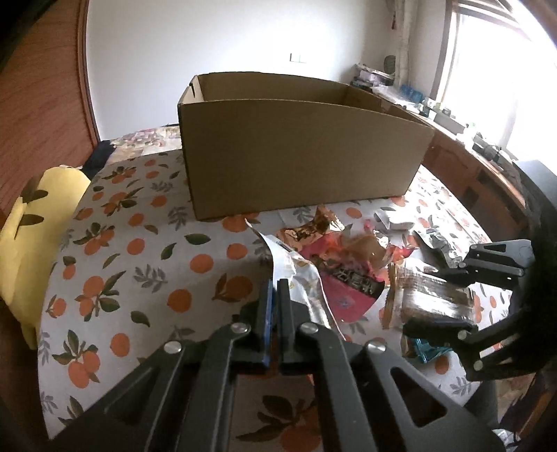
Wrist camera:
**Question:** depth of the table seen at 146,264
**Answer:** 171 millimetres from the camera.

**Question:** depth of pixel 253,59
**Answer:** 1406 millimetres from the camera.

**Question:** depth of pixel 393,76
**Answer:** 1461 millimetres from the camera.

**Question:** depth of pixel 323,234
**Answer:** 198 millimetres from the camera.

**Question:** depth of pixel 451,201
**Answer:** 319 millimetres from the camera.

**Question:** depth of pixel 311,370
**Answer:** 67 millimetres from the camera.

